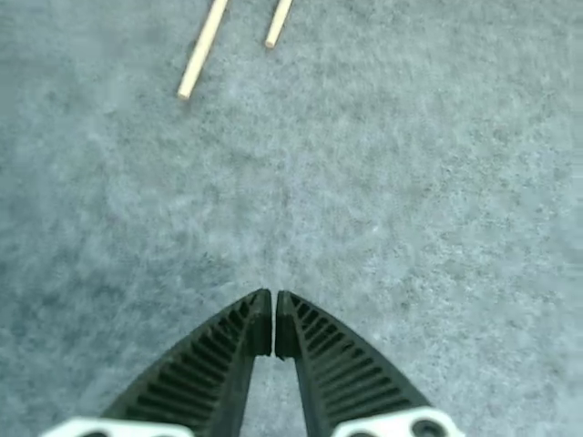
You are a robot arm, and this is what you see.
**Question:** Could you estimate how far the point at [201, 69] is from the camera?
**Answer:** The camera is 21.0 cm from the point at [201, 69].

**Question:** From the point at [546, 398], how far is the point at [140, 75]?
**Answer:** About 24.0 cm, straight-line.

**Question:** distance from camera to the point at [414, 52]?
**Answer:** I'd say 24.5 cm.

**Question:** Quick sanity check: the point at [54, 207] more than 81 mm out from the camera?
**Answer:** Yes

